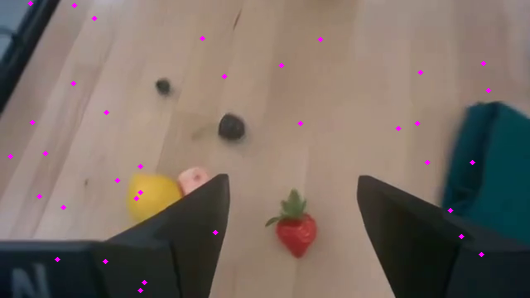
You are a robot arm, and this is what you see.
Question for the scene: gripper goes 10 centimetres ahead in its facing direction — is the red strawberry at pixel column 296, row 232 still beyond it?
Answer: No
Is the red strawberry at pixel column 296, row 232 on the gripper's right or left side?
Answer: Right
